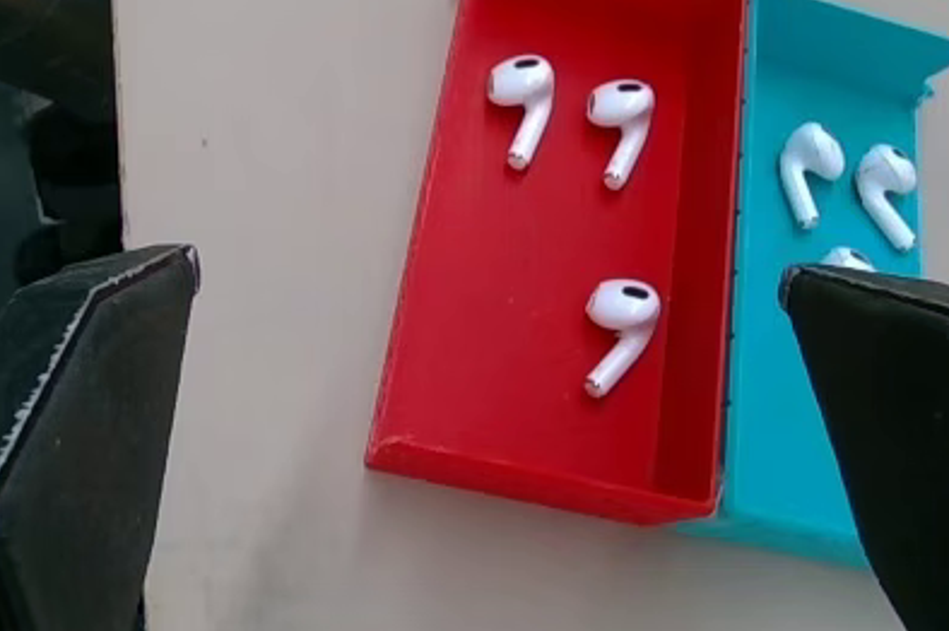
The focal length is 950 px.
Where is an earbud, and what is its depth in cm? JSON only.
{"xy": [625, 307], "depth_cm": 23.8}
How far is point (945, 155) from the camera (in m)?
0.301
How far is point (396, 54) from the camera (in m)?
0.271
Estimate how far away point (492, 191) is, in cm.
25.8
